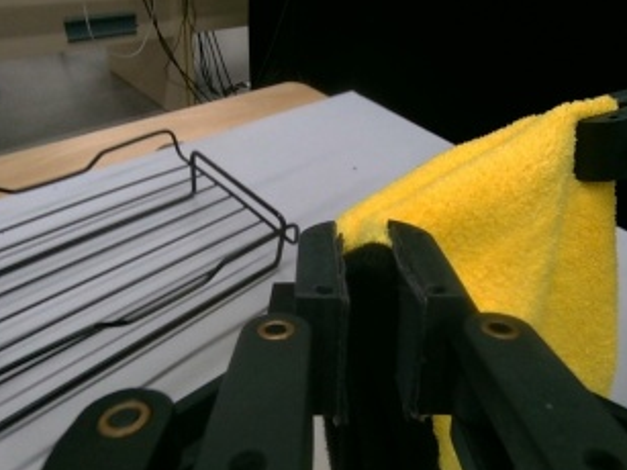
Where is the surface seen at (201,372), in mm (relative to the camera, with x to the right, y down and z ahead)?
(-65, 80, 256)

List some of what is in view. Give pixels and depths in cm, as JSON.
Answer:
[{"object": "basket", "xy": [76, 287], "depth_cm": 29.1}, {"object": "cloth", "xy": [515, 225], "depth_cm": 13.3}]

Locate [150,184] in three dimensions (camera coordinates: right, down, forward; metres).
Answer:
(-0.141, -0.043, 0.383)

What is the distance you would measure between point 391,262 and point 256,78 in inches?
58.86

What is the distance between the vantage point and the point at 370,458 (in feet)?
0.283

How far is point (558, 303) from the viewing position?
0.159 metres

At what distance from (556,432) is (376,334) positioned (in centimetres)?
4.3

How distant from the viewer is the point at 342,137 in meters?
0.495

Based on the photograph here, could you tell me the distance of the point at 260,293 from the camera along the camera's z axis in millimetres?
308

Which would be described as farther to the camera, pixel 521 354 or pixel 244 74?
pixel 244 74

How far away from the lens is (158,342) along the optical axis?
0.880 feet

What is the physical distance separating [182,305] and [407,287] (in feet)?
0.775

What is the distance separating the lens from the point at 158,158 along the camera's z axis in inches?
16.38

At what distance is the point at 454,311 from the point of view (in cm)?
7.3

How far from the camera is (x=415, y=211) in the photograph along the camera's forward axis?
0.113 metres

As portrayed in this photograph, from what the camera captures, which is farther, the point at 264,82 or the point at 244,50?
the point at 244,50

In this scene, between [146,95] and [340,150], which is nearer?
[340,150]

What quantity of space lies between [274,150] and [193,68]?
1322mm
